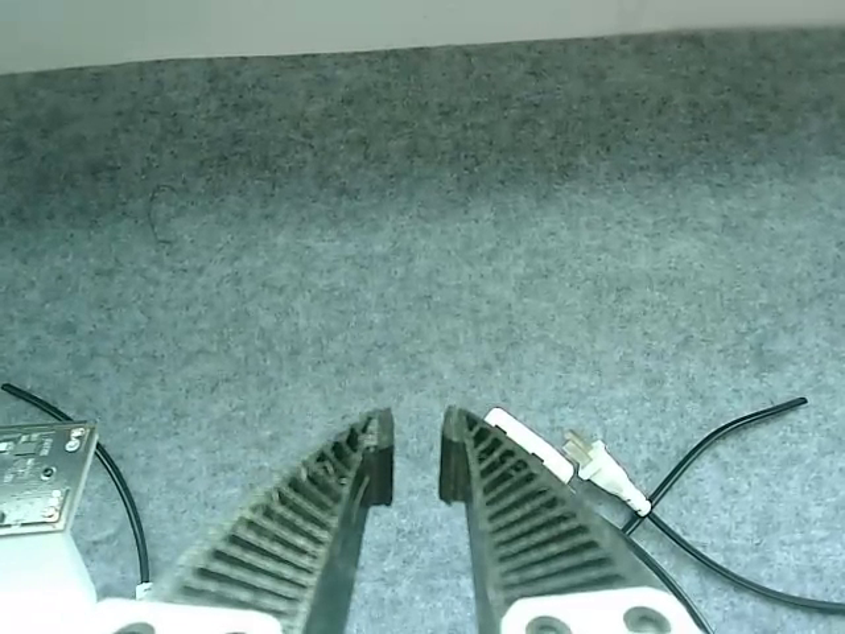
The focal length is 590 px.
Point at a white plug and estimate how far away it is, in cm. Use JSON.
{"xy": [600, 469], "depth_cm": 29.0}
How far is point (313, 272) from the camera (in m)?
0.32
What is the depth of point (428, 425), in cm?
30.6
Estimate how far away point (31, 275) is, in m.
0.32
